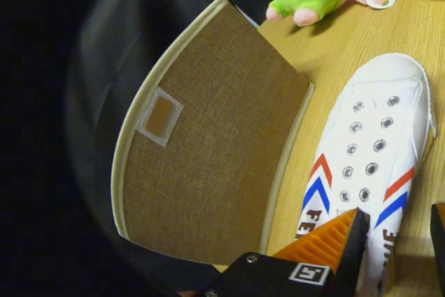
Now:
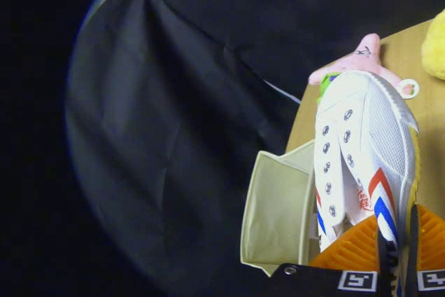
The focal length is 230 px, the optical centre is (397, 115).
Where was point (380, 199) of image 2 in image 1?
moved
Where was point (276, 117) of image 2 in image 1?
hidden
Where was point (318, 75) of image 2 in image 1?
out of view
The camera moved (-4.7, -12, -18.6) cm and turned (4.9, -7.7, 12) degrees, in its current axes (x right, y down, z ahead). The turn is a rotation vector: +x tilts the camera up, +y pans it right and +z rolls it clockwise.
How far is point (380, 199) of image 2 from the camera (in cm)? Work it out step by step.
In image 1: it moved, so can't triangulate
Estimated depth ≈ 12.1 cm
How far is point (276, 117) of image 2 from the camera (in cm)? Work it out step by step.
In image 1: hidden, so can't triangulate
Estimated depth ≈ 108.0 cm
